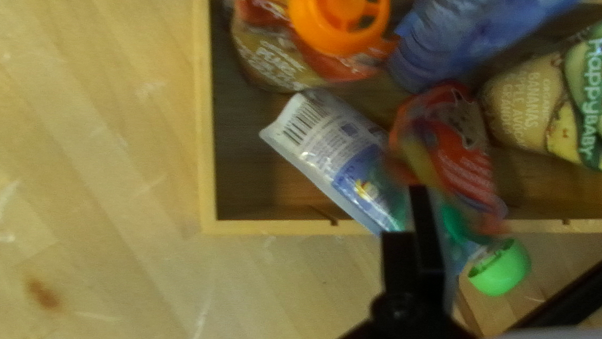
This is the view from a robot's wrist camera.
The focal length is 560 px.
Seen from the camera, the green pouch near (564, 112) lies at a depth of 10.7 inches.
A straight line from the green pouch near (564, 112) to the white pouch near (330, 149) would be 4.8 inches long.
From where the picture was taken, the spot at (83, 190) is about 13.0 inches away.
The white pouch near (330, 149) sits 11.4 inches from the camera.
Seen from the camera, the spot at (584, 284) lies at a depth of 15.5 inches.
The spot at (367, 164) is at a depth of 11.2 inches.
